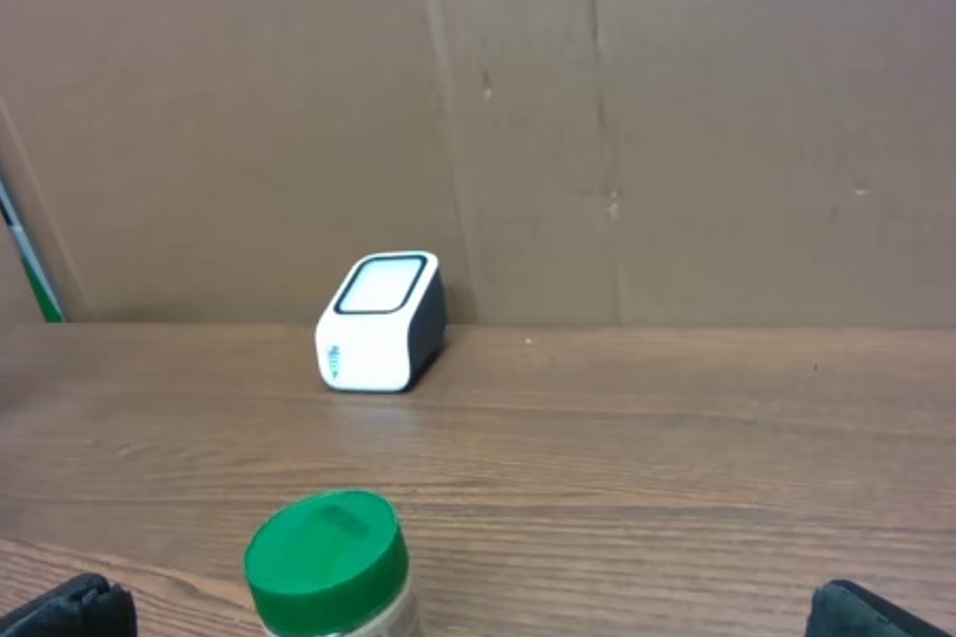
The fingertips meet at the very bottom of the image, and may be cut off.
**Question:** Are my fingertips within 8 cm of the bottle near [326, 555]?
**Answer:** No.

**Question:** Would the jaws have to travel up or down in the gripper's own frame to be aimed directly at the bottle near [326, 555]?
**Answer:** Down.

